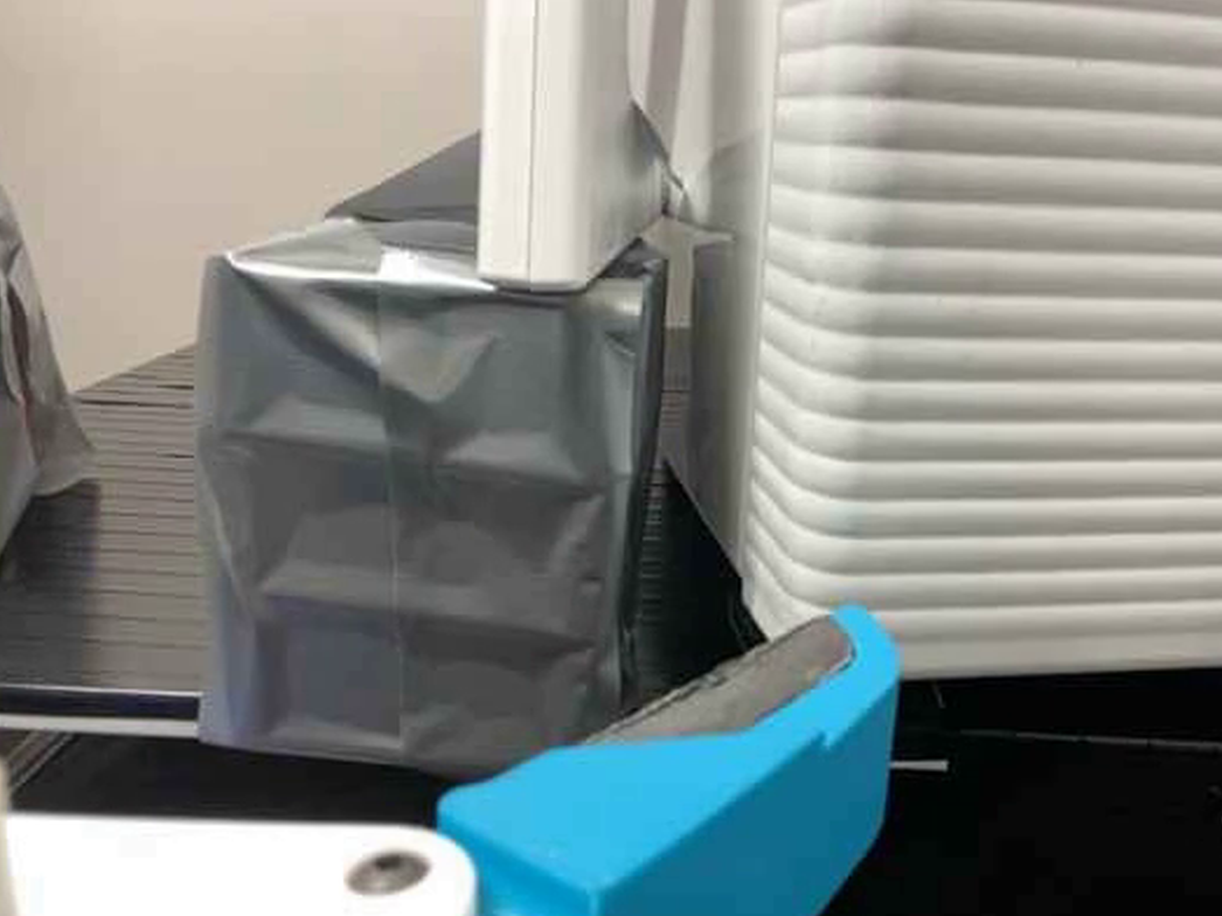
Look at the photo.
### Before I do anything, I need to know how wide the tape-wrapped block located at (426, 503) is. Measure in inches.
3.5 inches

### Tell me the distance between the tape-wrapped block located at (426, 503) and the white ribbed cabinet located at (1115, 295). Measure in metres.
0.137 metres

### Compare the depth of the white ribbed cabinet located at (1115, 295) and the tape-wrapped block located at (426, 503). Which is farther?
the tape-wrapped block

